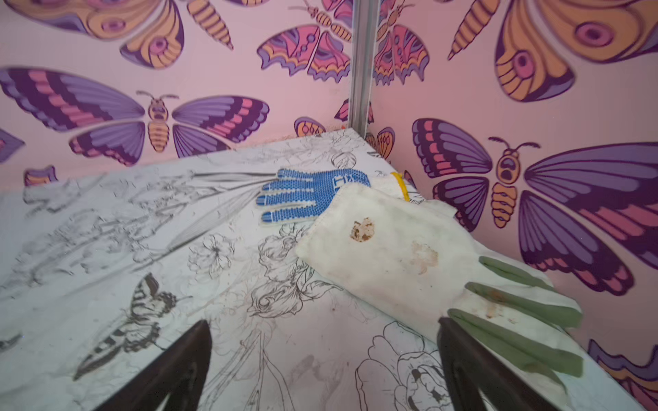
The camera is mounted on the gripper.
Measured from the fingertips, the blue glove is 25 centimeters away.
